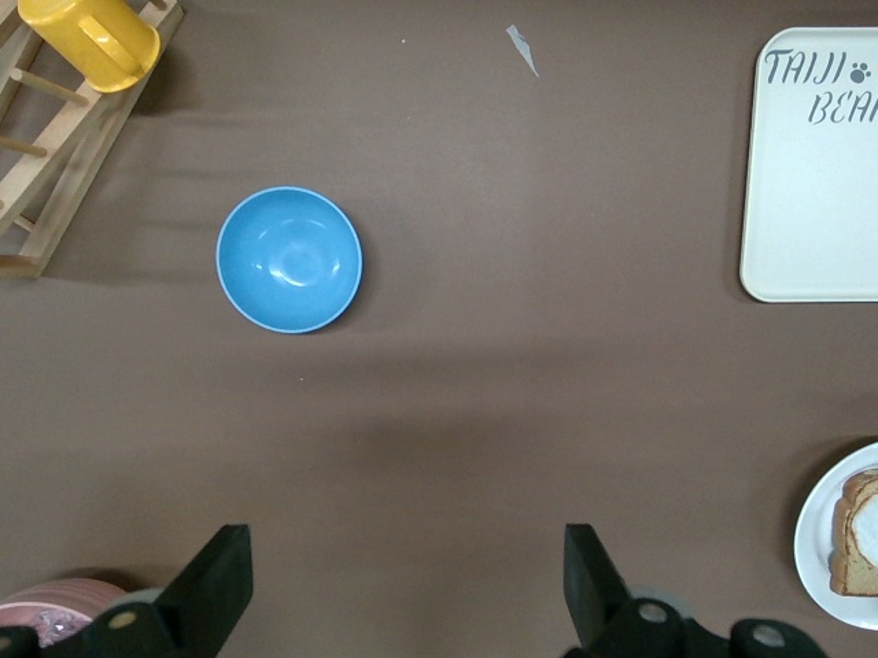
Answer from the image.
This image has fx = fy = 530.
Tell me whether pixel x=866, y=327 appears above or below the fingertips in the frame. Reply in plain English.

Pixel x=866, y=327 appears above the fingertips in the frame.

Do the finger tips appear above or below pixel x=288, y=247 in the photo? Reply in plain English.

In the photo, the finger tips are below pixel x=288, y=247.

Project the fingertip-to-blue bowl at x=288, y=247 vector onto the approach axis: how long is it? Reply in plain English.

37.7 cm more.

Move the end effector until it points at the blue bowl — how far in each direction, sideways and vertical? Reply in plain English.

The offset is 14.5 cm left and 11.7 cm up.

